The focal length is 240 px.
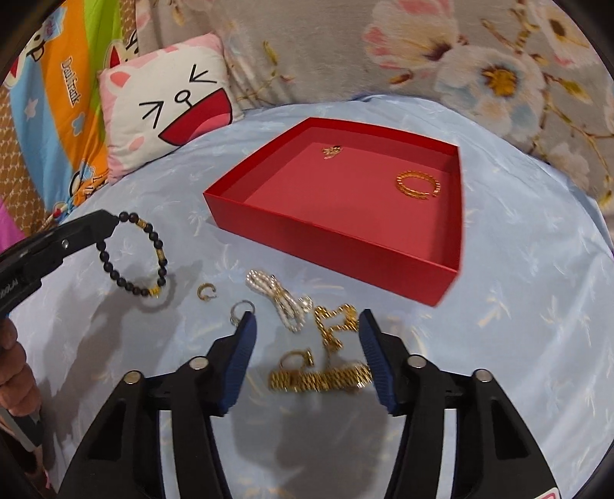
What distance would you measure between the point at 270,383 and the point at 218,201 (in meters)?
0.168

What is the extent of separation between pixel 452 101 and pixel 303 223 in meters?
0.404

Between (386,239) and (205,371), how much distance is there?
201 millimetres

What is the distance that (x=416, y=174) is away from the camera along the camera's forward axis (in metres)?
0.289

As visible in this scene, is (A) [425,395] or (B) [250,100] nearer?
(A) [425,395]

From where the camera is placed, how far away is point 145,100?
1.130ft

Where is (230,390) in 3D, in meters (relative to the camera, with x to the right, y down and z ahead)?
(-0.028, 0.047, 0.071)

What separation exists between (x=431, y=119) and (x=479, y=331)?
36.0 centimetres

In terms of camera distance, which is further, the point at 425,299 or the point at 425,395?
the point at 425,299

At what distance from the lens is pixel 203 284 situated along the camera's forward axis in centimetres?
20.7

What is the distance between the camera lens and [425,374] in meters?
0.067

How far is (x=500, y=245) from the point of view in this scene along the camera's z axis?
0.678 ft

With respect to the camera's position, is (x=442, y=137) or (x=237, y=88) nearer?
(x=442, y=137)

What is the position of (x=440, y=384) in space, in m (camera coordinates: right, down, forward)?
(0.043, 0.041, 0.061)

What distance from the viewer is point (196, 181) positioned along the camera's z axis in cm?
33.6

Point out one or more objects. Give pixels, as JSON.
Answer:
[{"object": "gold hoop", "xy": [206, 292]}, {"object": "bracelet", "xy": [134, 257]}, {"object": "gold link band", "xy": [319, 380]}, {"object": "gold chain", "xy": [334, 324]}, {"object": "silver ring", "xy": [242, 309]}]

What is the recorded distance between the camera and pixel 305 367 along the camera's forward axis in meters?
0.154

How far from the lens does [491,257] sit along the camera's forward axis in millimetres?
199
